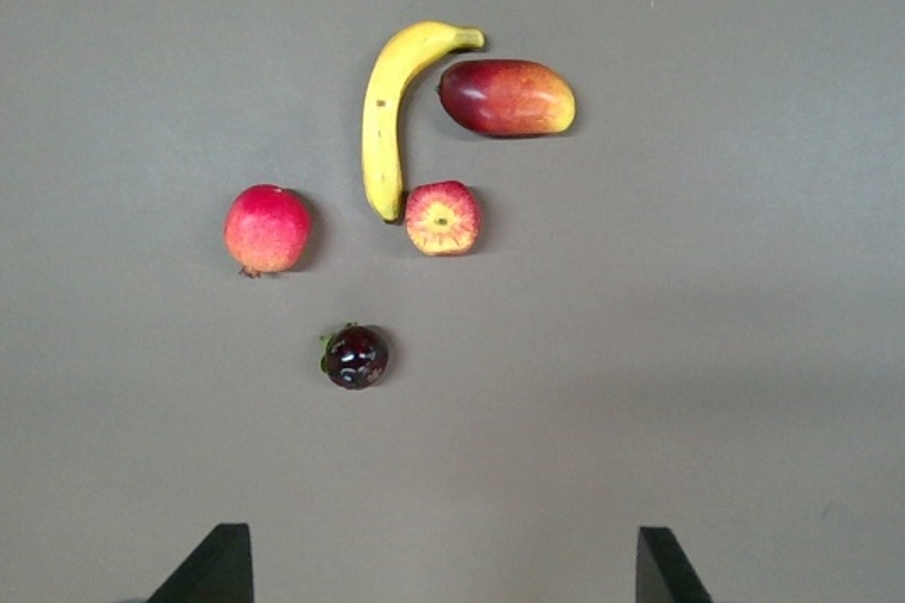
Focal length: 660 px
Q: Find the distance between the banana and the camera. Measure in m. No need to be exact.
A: 0.59
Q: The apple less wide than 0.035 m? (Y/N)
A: N
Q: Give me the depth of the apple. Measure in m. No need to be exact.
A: 0.57
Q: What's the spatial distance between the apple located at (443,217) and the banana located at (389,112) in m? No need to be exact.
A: 0.11
